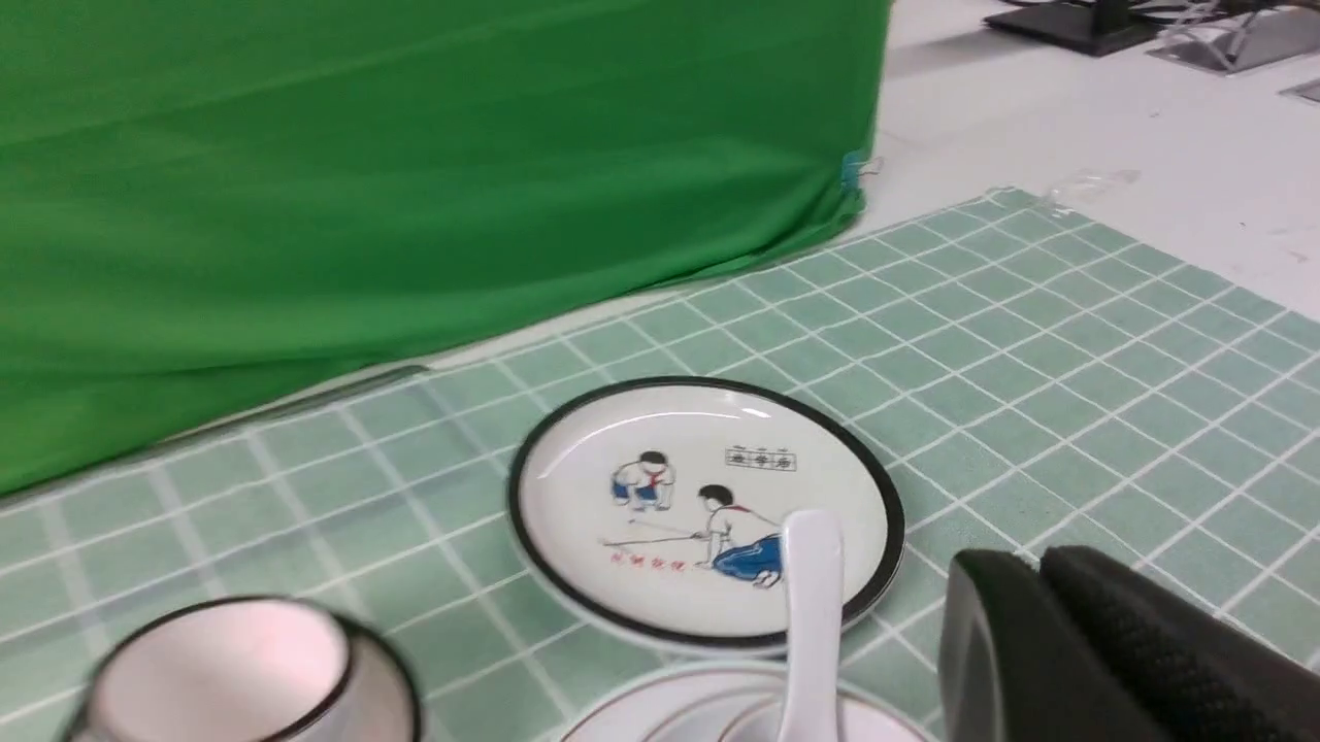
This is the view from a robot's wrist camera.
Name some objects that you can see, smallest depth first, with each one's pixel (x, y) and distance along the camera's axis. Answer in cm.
white spoon: [812, 560], 26.3 cm
white cup: [269, 669], 30.4 cm
green cloth: [209, 209], 44.7 cm
white plate with black rim: [654, 510], 46.0 cm

